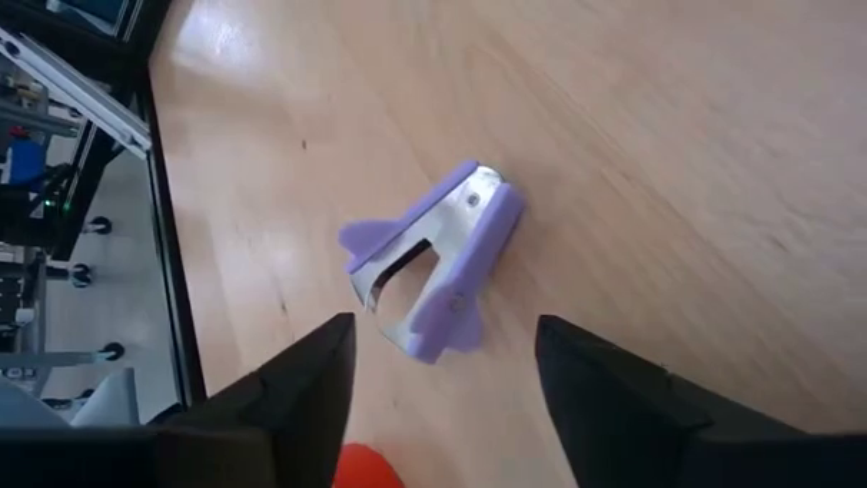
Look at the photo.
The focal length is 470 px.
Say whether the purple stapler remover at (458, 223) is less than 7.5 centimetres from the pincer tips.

Yep.

